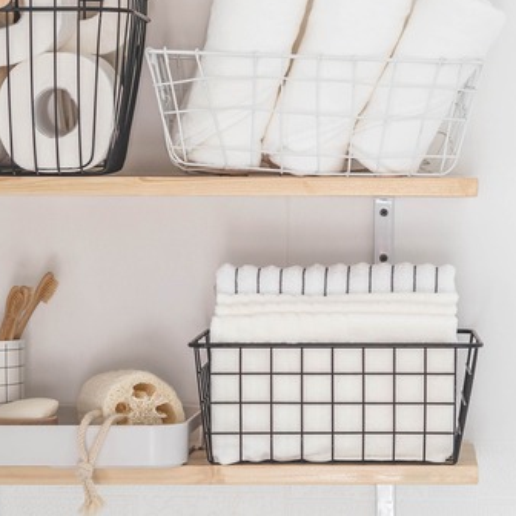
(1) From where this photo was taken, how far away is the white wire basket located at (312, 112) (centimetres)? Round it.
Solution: 170 centimetres
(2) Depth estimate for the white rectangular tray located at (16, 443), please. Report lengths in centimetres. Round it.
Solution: 172 centimetres
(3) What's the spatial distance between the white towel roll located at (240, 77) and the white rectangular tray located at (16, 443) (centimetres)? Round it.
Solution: 41 centimetres
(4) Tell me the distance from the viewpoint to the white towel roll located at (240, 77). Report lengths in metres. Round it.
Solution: 1.69 metres
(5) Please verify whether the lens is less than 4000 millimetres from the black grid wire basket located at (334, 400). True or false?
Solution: true
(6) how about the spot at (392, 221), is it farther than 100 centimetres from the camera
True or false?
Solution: true
